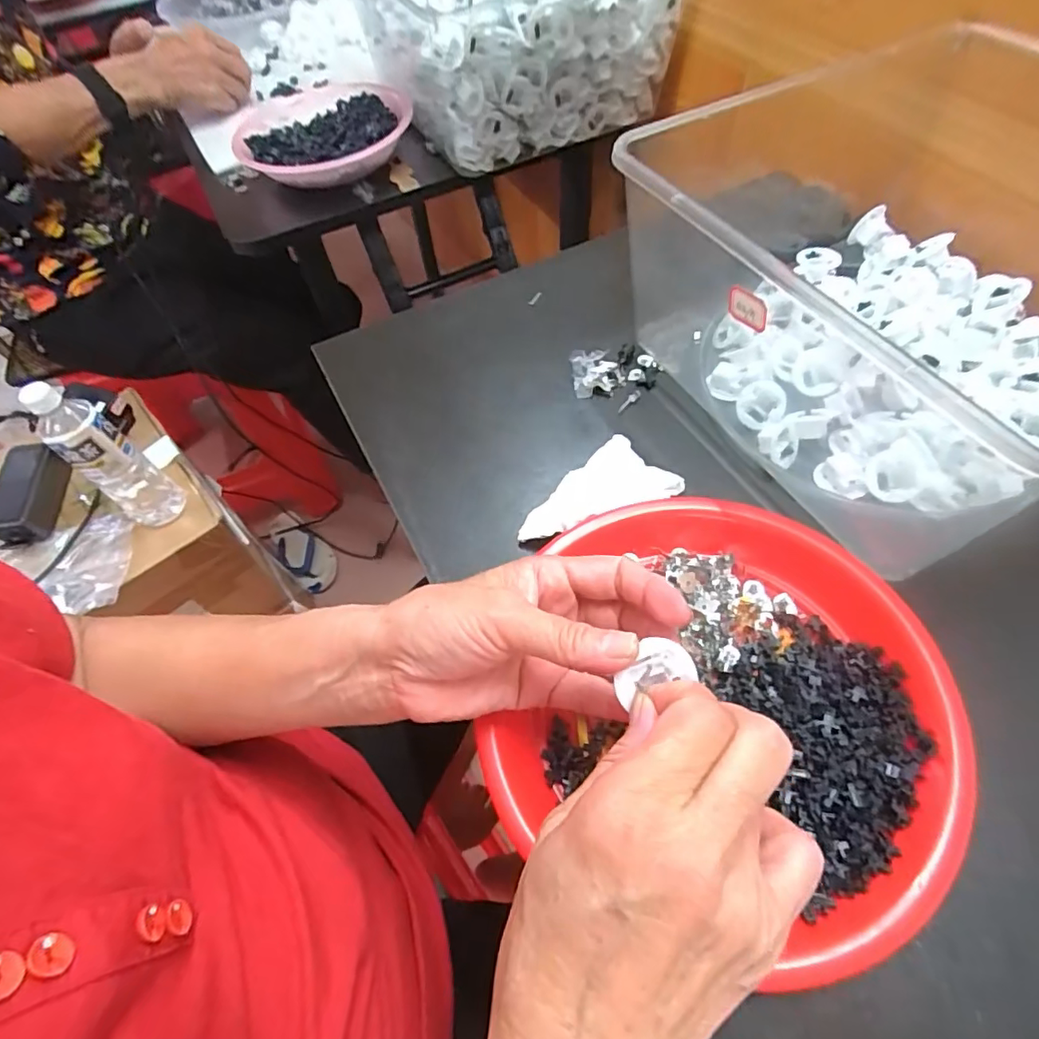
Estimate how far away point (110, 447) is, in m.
0.628
